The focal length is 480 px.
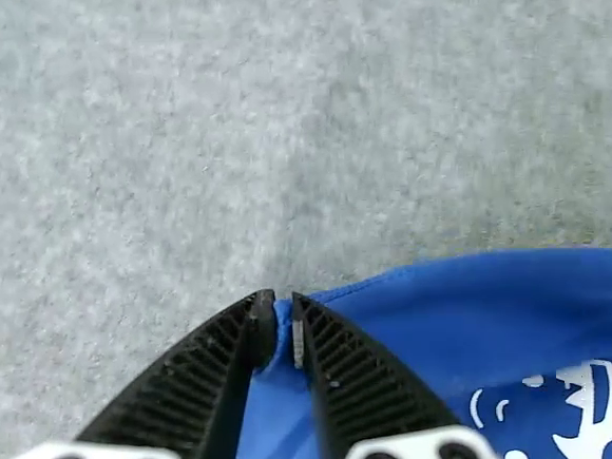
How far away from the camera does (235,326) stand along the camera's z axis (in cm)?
11.8

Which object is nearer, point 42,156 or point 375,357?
point 375,357

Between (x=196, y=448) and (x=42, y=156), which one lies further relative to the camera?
(x=42, y=156)

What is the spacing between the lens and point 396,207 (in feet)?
0.84

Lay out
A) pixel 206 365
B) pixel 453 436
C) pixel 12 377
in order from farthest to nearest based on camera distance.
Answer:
1. pixel 12 377
2. pixel 206 365
3. pixel 453 436

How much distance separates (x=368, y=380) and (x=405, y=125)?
0.626 feet

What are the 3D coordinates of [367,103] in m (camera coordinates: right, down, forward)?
(0.034, -0.069, 0.263)

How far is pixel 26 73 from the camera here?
27.1 centimetres

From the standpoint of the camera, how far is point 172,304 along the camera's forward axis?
0.25 metres

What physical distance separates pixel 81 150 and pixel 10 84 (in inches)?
2.32

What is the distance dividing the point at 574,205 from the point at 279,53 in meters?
0.18

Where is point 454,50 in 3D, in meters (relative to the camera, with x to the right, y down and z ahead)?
(0.082, -0.099, 0.266)

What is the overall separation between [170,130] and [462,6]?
177mm

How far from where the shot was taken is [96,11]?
275 mm

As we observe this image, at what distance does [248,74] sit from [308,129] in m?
0.05

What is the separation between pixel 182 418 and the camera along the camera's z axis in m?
0.09

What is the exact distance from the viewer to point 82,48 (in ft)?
0.89

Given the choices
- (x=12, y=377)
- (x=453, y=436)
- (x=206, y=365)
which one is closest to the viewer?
(x=453, y=436)

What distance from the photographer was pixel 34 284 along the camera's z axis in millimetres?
255

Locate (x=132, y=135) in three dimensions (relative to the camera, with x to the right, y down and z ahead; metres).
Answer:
(-0.096, -0.052, 0.265)

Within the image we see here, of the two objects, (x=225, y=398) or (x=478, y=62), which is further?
(x=478, y=62)

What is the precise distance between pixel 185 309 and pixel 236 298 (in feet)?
0.09

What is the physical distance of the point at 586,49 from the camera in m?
0.26
